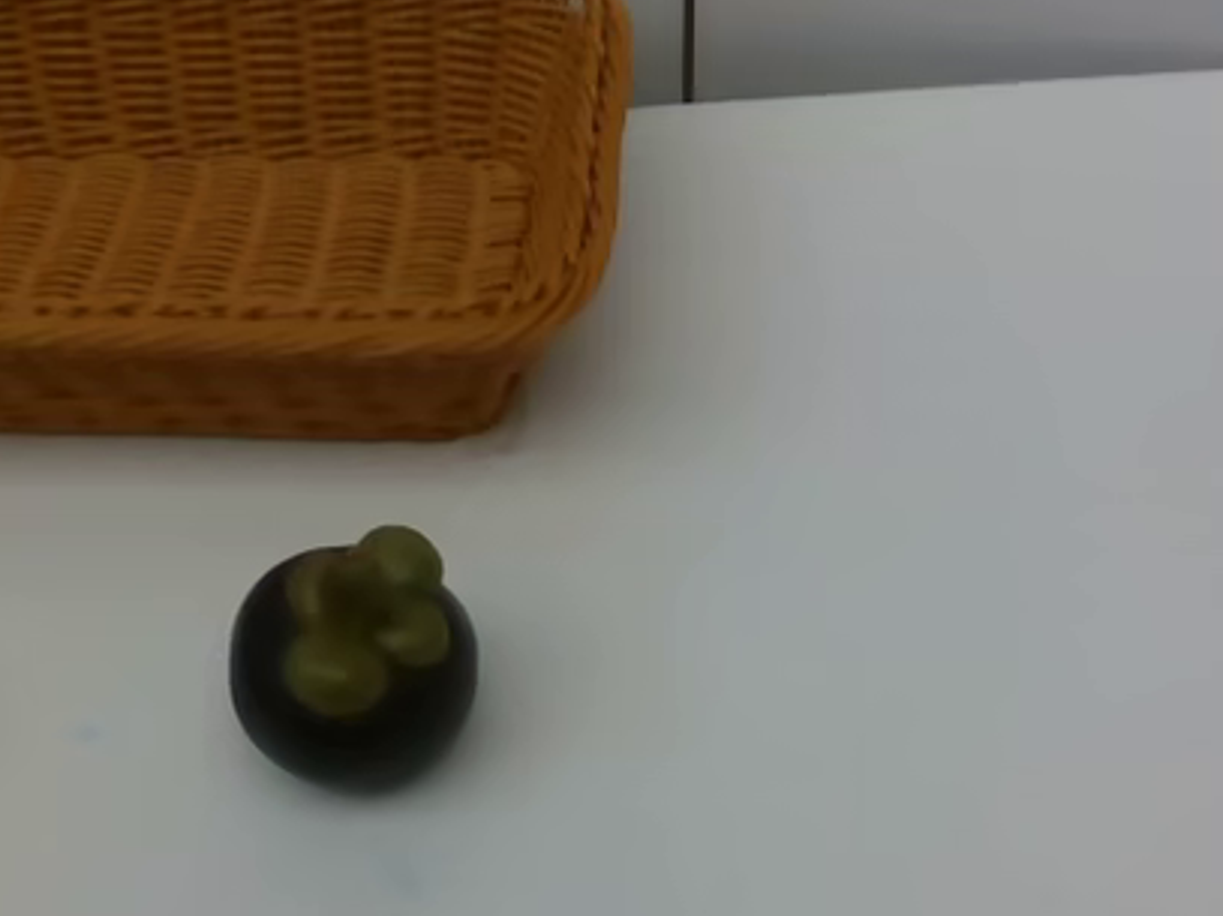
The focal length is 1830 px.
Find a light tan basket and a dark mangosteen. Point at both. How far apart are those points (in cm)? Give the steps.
Light tan basket: pixel (25, 205), depth ≈ 66.3 cm
Dark mangosteen: pixel (353, 659), depth ≈ 43.5 cm
Offset across the image ≈ 20.5 cm
Depth offset = 66.3 − 43.5 = 22.8 cm
Distance = √(offset across the image² + depth offset²) = √(20.5² + 22.8²) = 30.7 cm
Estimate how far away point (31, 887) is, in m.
0.46
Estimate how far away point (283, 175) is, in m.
0.66
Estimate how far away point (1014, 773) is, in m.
0.46
